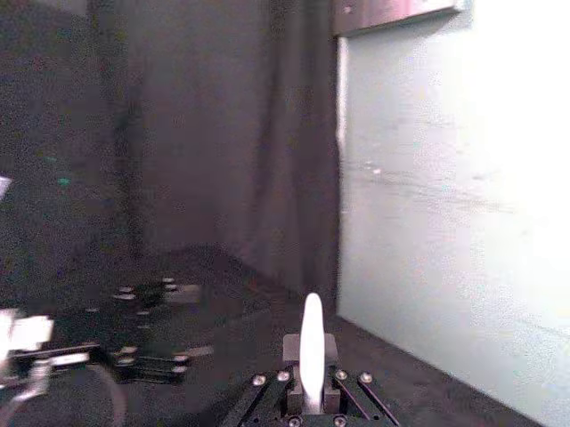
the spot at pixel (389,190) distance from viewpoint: 31 in
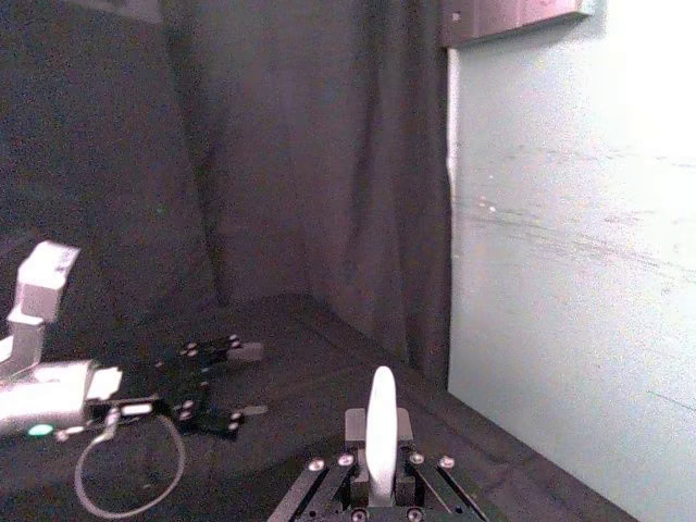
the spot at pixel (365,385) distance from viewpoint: 23 in
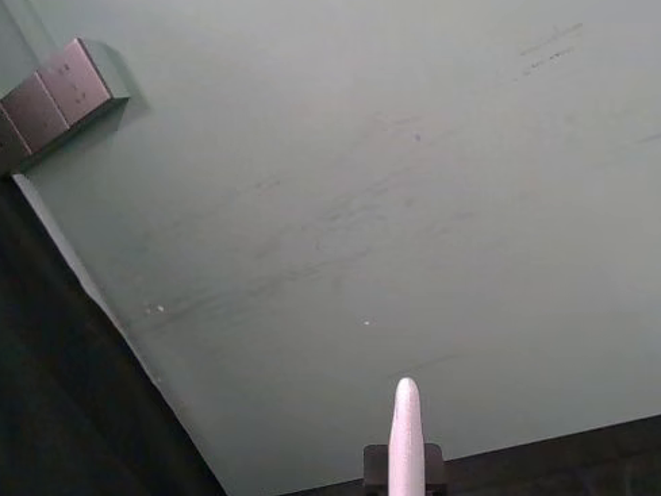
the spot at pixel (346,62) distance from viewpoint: 27 in
